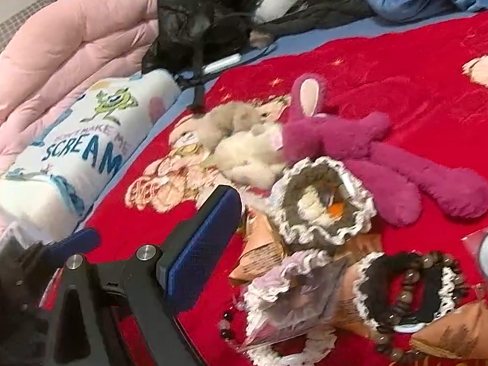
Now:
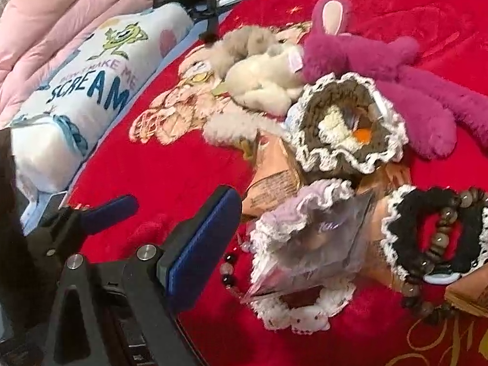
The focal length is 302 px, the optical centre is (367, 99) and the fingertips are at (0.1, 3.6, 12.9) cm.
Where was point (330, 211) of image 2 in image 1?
[311, 276]
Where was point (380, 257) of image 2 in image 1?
[354, 313]
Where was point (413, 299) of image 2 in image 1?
[384, 346]
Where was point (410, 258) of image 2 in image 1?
[379, 312]
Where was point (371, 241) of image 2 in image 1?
[344, 300]
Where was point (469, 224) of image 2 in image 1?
[430, 282]
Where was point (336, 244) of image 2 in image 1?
[316, 303]
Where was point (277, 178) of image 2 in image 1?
[264, 249]
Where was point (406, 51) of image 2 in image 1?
[376, 127]
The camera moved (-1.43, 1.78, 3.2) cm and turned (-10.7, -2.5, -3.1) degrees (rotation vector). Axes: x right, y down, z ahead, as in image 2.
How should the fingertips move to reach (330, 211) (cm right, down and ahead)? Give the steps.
Match in image 1: (311, 276)
Lens distortion: too large to triangulate
Depth by eye ≈ 15.0 cm
Right of the camera ≈ -1.9 cm
Down from the camera ≈ 5.9 cm
Offset = (right, down, depth) − fingertips = (-1.9, 5.9, 15.0) − (0.1, 3.6, 12.9) = (-2.0, 2.3, 2.1) cm
Between the fingers? no
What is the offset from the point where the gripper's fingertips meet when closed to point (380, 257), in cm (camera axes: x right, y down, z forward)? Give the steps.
Match in image 1: (354, 313)
Lens distortion: too large to triangulate
Depth by eye ≈ 15.0 cm
Right of the camera ≈ 0.8 cm
Down from the camera ≈ 8.7 cm
Offset = (right, down, depth) − fingertips = (0.8, 8.7, 15.0) − (0.1, 3.6, 12.9) = (0.7, 5.1, 2.1) cm
Between the fingers? no
